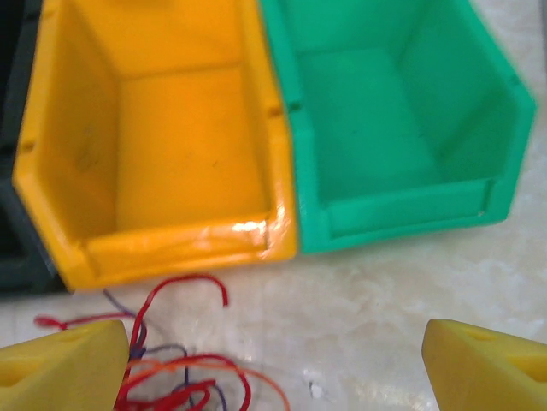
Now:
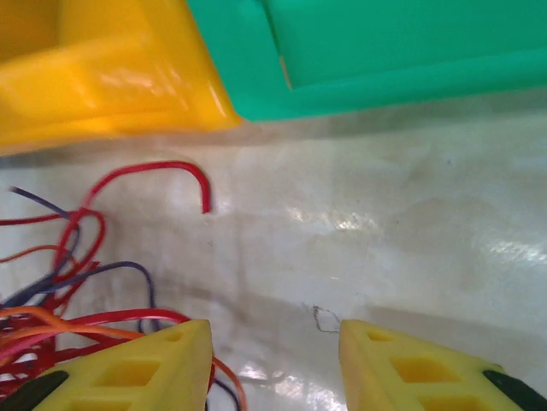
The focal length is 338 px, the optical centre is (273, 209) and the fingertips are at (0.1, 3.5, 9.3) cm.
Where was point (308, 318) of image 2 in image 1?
[305, 388]
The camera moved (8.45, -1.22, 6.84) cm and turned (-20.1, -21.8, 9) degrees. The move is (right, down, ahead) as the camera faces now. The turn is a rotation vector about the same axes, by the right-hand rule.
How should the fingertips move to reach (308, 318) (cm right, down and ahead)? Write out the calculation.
In image 1: (305, 388)
Lens distortion: small
Corrected for the turn = (305, 388) rotated by (20.1, 21.8, -9) degrees = (455, 250)
Disparity in x = 455 - 308 = 147 px
Pixels from centre = 455 - 273 = 182 px
Depth = (focal length · move right - pixels from centre · move ahead) / disparity = (338 · 8.45 - 182 · 6.84) / 147 = (2856.1 - 1244.88) / 147 = 1611.22 / 147 = 11.0 cm
Right of the camera = (x - centre x) · depth / focal length = (308 - 273) · 11.0 / 338 = 1.1 cm
Down from the camera = (y - centre y) · depth / focal length = (318 - 209) · 11.0 / 338 = 3.5 cm
From the fingertips = (right, down, depth) - fingertips = (1.1, 3.5, 11.0) - (0.1, 3.5, 9.3) = (1.0, 0.0, 1.7) cm
Is that point where the fingertips would close? maybe
